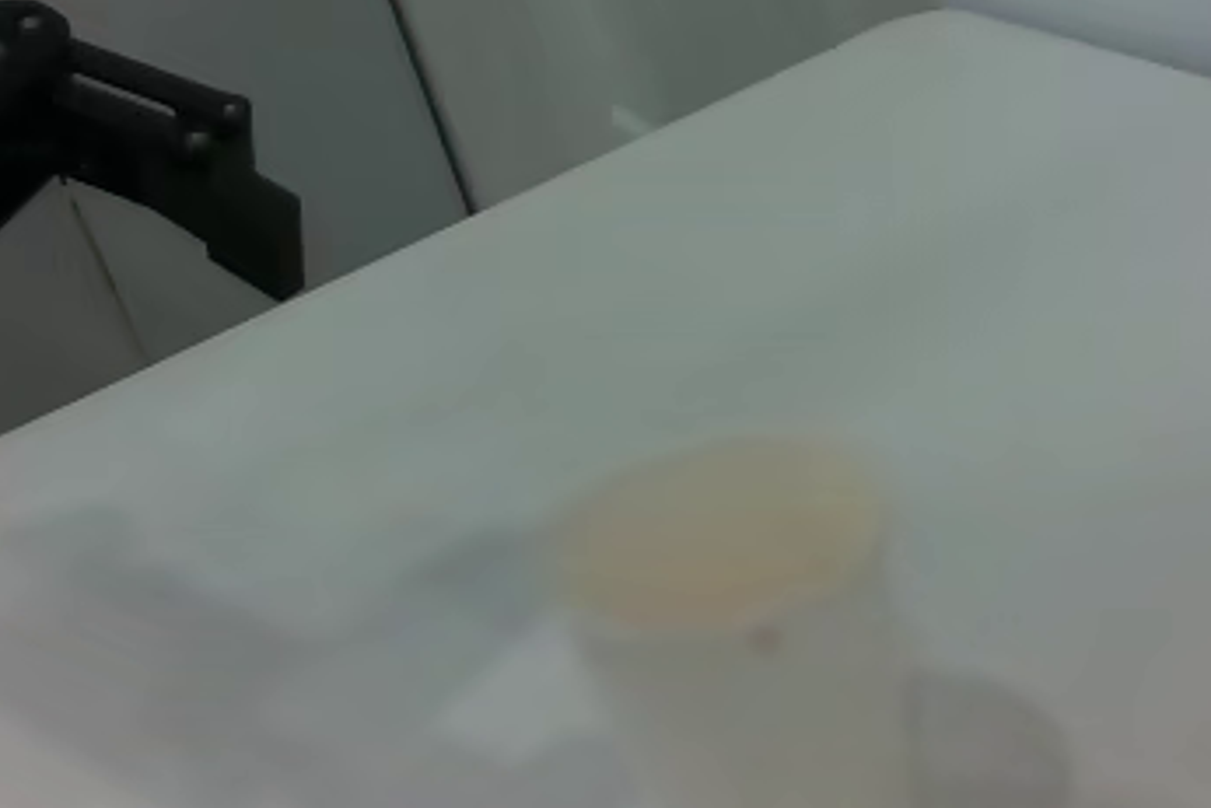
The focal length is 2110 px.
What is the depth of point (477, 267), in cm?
78.0
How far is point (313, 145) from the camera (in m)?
1.772
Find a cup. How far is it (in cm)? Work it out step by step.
Pixel: (726, 564)
Endpoints: (605, 705), (903, 663)
Size in pixels = √((903 - 605)² + (705 - 663)²) = 301 px
Physical size ≈ 6.0 cm
Depth = focal length · physical size / size in pixels = 2110 · 6.0 / 301 = 42.1 cm
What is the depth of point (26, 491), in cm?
71.6
